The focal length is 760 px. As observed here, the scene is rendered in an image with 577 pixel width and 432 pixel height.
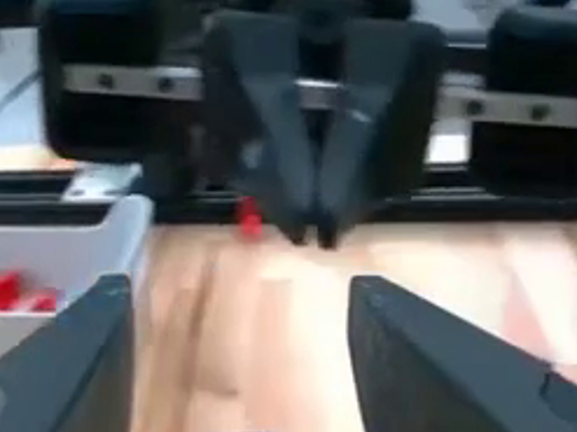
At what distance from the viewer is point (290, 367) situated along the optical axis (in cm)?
46.4

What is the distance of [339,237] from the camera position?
19.2cm

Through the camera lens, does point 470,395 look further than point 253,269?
No

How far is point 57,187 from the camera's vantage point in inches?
26.54

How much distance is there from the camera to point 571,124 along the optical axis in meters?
0.252

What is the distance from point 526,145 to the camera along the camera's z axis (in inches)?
10.42

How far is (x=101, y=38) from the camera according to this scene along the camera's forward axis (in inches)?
9.54

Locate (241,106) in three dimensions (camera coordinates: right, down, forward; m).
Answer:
(-0.014, -0.033, 0.223)

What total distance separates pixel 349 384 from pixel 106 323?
37.9 centimetres

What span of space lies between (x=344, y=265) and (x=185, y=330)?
13.5 centimetres

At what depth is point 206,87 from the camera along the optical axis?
23.5 cm

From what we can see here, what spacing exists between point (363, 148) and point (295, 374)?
280mm

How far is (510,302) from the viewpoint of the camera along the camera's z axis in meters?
0.526

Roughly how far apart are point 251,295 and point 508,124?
11.90 inches

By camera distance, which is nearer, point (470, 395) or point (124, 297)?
point (470, 395)

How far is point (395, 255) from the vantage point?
0.583 m

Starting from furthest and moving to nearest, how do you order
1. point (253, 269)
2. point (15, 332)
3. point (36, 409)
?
1. point (253, 269)
2. point (15, 332)
3. point (36, 409)

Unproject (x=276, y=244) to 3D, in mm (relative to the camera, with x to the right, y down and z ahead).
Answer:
(-11, 21, 599)

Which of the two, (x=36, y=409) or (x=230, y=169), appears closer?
(x=36, y=409)

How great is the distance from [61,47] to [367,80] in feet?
0.332

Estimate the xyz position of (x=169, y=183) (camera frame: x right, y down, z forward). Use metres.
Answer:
(-0.100, -0.027, 0.619)

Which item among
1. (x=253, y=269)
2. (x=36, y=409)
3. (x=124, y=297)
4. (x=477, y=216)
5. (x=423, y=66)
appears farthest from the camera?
(x=477, y=216)

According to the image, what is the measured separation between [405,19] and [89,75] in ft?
0.354
